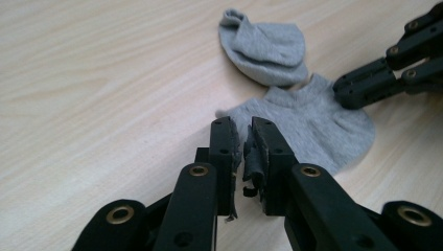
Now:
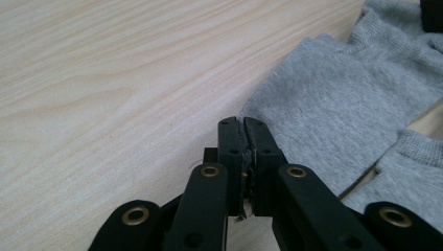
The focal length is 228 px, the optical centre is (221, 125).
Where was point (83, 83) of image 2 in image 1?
[68, 76]
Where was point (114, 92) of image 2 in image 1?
[93, 81]
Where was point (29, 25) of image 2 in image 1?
[23, 37]
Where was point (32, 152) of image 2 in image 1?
[32, 122]
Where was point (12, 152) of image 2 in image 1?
[16, 122]
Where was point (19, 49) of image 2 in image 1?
[16, 54]
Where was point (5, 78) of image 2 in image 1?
[7, 74]
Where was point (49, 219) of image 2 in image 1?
[47, 163]
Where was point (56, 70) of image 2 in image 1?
[47, 68]
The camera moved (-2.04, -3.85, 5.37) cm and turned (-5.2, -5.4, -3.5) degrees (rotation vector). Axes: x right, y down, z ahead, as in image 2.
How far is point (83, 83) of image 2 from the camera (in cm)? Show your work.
In image 1: (68, 76)
Lens distortion: small
Corrected for the turn = (68, 76) rotated by (5.2, 5.4, 3.5) degrees = (98, 49)
Parallax in y = 49 - 83 = -34 px
Pixels from centre = 49 - 125 = -76 px
Depth = (focal length · move down - pixels from centre · move ahead) / parallax = (228 · (-3.85) - (-76) · 5.37) / (-34) = (-877.8 - (-408.12)) / (-34) = -469.68 / (-34) = 13.8 cm
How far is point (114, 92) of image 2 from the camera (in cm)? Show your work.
In image 1: (93, 81)
Lens distortion: small
Corrected for the turn = (93, 81) rotated by (5.2, 5.4, 3.5) degrees = (121, 55)
Parallax in y = 55 - 92 = -37 px
Pixels from centre = 55 - 125 = -70 px
Depth = (focal length · move down - pixels from centre · move ahead) / parallax = (228 · (-3.85) - (-70) · 5.37) / (-37) = (-877.8 - (-375.9)) / (-37) = -501.9 / (-37) = 13.6 cm
